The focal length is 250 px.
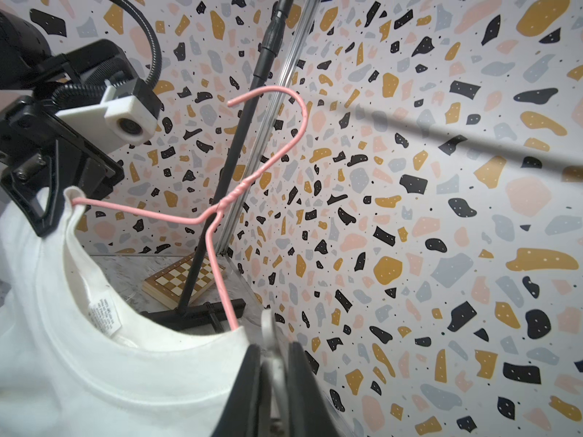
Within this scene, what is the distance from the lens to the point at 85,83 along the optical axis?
253 millimetres

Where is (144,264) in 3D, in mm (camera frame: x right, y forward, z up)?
(-442, 702, -129)

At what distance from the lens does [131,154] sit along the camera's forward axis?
67.1 cm

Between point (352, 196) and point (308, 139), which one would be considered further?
point (308, 139)

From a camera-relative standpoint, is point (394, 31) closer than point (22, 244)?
No

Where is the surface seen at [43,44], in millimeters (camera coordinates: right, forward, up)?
(-262, 239, 172)

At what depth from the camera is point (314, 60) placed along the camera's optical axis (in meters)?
0.775

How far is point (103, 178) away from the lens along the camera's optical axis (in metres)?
0.242

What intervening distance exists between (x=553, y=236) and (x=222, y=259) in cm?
85.6

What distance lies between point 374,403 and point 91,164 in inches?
26.00

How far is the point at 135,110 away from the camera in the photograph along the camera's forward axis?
0.211m

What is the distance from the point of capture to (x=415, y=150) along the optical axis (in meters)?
0.560

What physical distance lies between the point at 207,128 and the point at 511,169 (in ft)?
2.469

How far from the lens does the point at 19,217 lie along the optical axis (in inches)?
8.19

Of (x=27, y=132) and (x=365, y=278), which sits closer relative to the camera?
(x=27, y=132)

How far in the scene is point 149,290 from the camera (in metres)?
0.611

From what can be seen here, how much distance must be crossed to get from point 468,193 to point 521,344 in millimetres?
245
